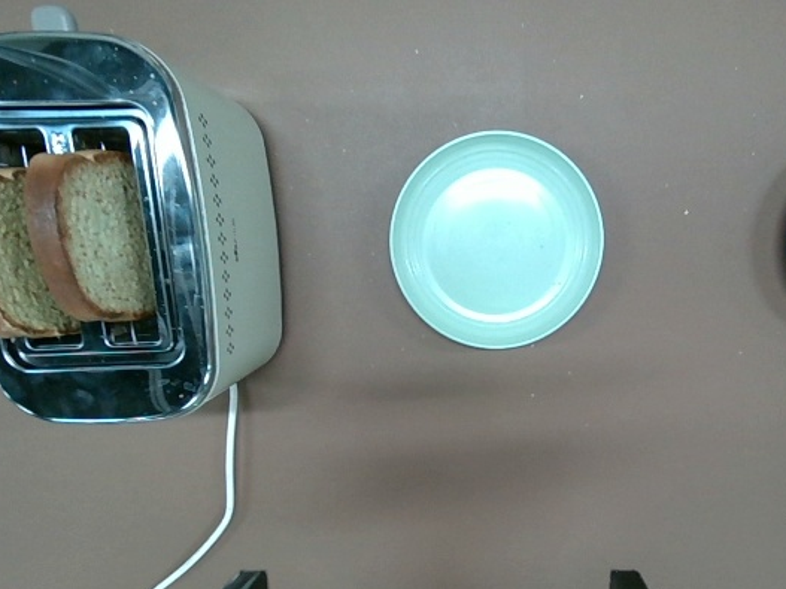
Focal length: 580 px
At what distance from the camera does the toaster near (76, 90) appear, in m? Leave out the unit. 0.351
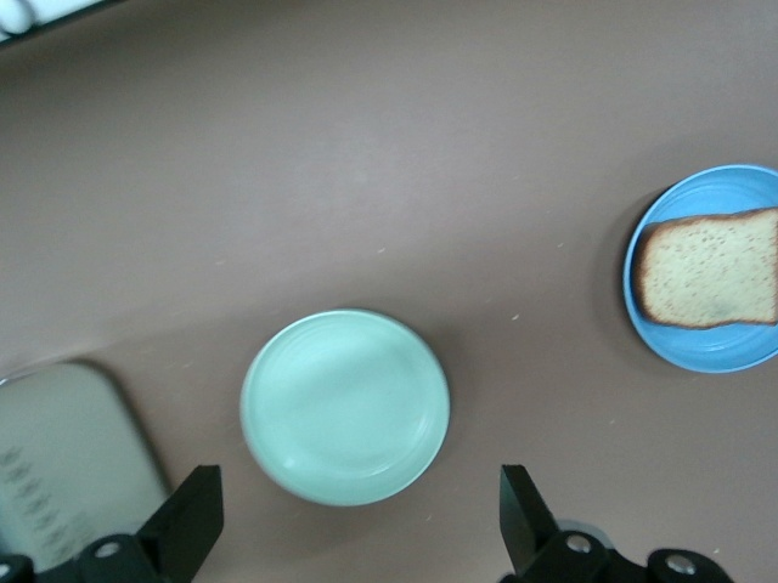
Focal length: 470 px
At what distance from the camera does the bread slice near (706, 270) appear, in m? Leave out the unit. 0.441
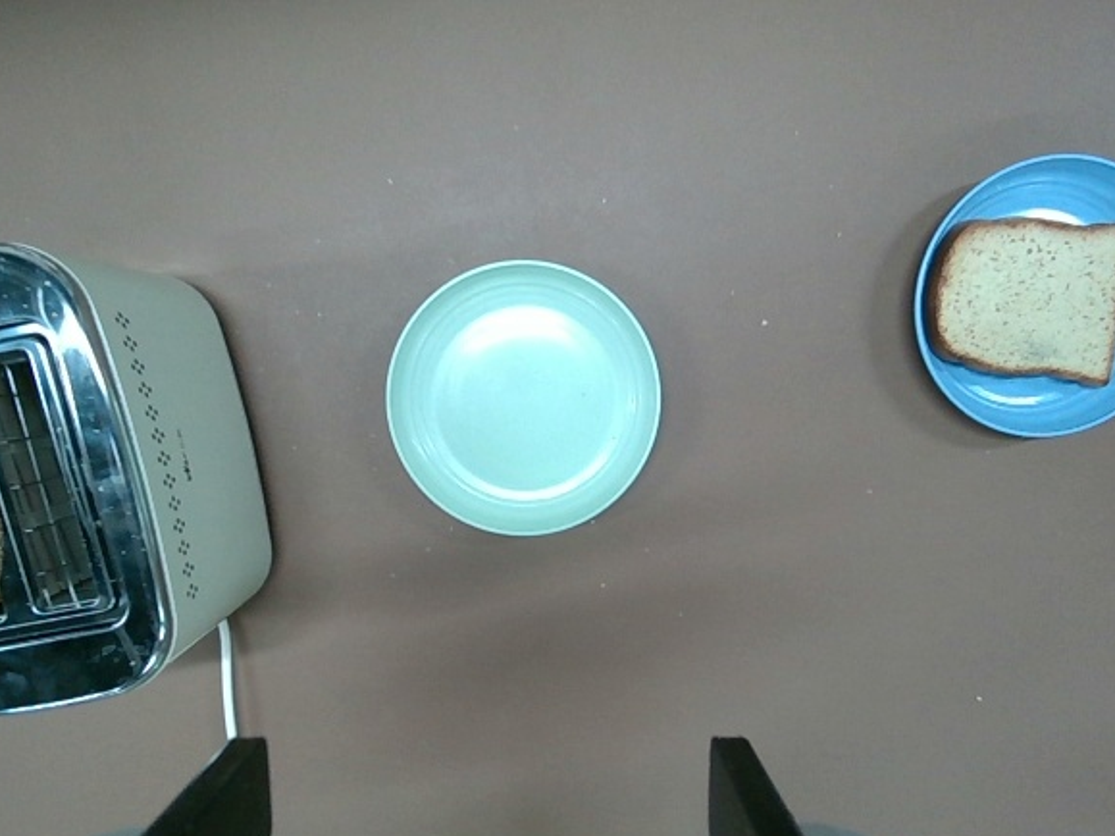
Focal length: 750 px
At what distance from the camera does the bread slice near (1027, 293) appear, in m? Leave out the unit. 0.533
